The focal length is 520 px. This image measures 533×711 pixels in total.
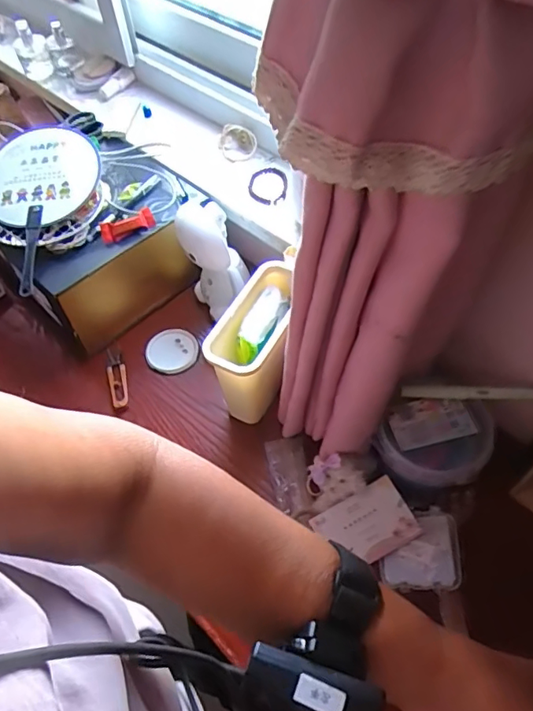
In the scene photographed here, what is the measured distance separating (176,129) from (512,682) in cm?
79.4

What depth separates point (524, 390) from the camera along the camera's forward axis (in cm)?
52.9

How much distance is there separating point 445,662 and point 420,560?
0.248m

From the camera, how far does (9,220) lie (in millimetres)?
663

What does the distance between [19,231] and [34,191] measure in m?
0.060

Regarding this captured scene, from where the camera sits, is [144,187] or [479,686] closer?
[479,686]

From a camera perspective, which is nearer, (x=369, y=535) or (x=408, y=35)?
(x=408, y=35)

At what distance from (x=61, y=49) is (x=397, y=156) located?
873mm

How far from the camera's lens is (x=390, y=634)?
28.2 cm

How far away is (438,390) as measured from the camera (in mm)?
545

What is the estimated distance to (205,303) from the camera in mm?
755

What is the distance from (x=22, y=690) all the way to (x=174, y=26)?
0.935 metres

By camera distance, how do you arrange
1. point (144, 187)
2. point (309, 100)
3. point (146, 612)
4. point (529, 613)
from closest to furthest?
point (309, 100) < point (146, 612) < point (529, 613) < point (144, 187)

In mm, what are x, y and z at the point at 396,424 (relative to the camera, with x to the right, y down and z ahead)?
(133, 70, 537)

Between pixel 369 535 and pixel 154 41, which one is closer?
pixel 369 535

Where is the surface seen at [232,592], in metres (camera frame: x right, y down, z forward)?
(-0.019, 0.130, 0.282)

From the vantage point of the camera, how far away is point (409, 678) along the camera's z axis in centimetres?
27.8

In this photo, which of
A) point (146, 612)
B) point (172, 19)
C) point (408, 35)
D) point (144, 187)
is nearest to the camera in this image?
point (408, 35)

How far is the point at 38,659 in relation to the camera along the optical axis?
0.617ft

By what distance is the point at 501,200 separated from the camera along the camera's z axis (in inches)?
14.72

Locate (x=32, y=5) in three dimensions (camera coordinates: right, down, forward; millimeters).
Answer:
(-440, -656, 1002)

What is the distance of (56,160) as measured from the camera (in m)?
0.692

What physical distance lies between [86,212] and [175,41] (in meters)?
0.402
